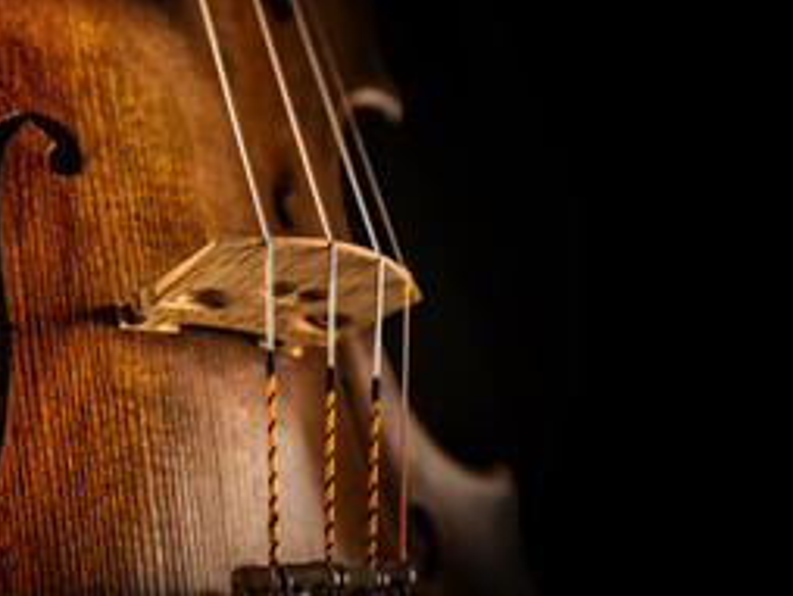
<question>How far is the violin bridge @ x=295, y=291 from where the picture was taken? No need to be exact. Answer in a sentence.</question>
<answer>I'd estimate 12 inches.</answer>
